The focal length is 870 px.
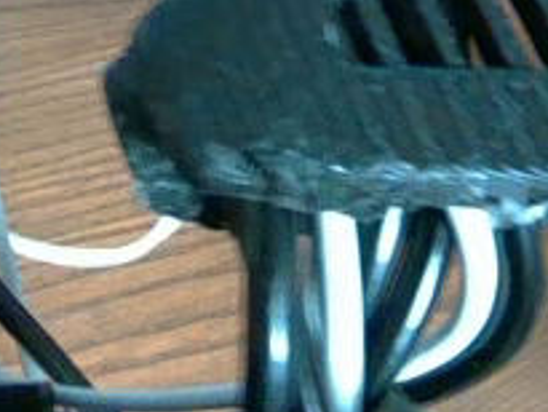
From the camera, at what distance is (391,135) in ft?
0.248

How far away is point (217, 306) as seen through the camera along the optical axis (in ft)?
1.220

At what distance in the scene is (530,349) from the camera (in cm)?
44.5

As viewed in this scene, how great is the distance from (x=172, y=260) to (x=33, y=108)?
0.088 meters

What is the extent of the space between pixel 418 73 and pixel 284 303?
0.96 inches

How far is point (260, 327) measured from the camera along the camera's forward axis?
0.277 feet

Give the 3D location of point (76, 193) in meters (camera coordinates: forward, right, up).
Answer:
(0.359, -0.083, 0.005)

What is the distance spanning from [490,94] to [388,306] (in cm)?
2.6

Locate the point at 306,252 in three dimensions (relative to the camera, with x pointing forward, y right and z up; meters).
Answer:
(0.086, 0.003, -0.004)

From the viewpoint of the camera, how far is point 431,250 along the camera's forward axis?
3.65 inches

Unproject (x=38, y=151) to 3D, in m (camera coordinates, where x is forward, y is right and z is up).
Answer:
(0.356, -0.099, 0.023)

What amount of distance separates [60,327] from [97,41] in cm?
13.5

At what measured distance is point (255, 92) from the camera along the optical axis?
7.5cm

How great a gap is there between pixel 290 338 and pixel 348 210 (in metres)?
0.014

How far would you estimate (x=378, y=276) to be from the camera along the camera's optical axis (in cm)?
9.4

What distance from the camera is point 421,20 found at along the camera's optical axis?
7.7 cm

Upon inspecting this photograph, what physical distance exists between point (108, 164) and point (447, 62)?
1.004ft

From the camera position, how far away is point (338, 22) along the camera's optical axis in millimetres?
77
